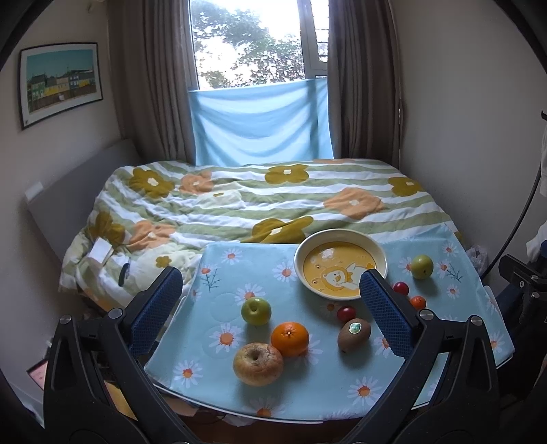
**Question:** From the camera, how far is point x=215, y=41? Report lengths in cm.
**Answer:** Somewhere near 123.1 centimeters.

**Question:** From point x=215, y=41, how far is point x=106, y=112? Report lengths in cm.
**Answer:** I'd say 102.4 centimeters.

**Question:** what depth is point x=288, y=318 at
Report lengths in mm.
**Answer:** 350 millimeters, roughly.

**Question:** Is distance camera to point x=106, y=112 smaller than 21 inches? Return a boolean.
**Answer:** false

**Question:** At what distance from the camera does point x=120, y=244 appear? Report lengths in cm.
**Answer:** It's roughly 82.3 centimeters from the lens.

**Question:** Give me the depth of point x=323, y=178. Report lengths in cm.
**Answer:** 118.0 centimeters.

